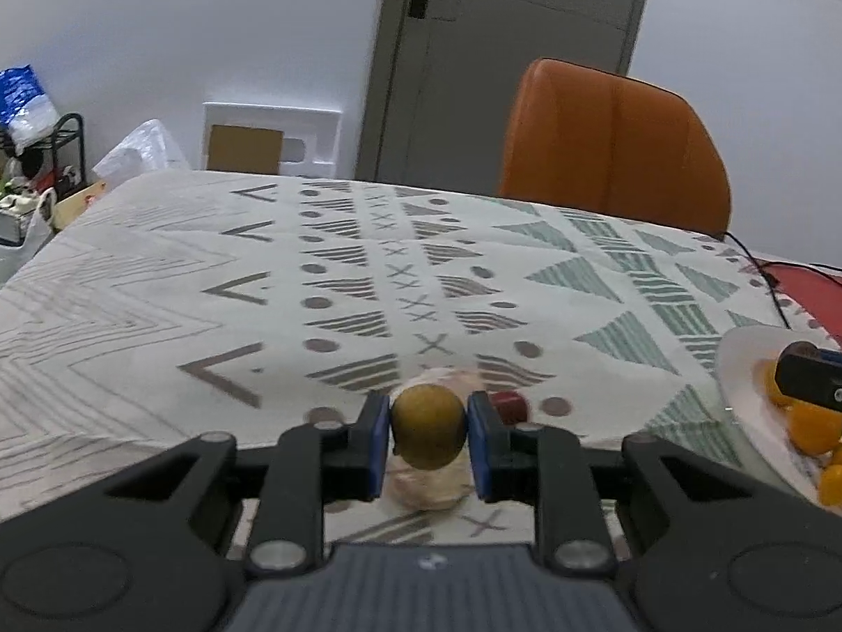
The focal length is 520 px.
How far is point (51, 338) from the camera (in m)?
0.234
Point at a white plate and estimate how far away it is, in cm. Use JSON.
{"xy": [747, 338], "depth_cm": 31.6}
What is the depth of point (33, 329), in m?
0.235
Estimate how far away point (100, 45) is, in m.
1.352
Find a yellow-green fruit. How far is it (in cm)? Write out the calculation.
Location: (430, 424)
Edges: (428, 384), (428, 469)
Span in the image = 469 - 384 = 85 px
True span ≈ 2.3 cm
Depth = focal length * true span / span in the image = 520 * 2.3 / 85 = 14.1 cm
